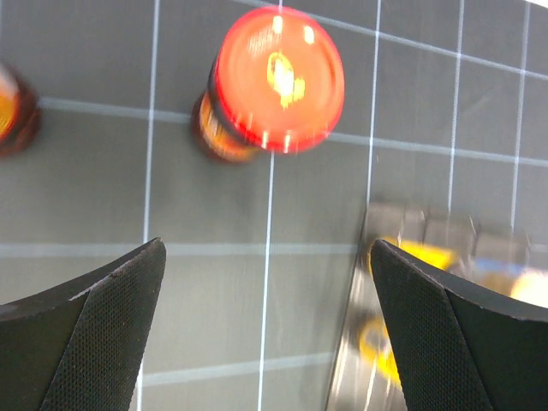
Between the point at (225,56) and the point at (376,294), the one more in the foreground is the point at (225,56).
The nearer to the camera, of the point at (463,341) and the point at (186,148), is the point at (463,341).
Seen from the camera, of the point at (258,295) and the point at (62,269) the further one is the point at (258,295).
Going straight from the point at (186,148) to the point at (62,269) covers 0.131 m.
The distance of the point at (258,295) from the point at (296,301) is about 0.039 m.
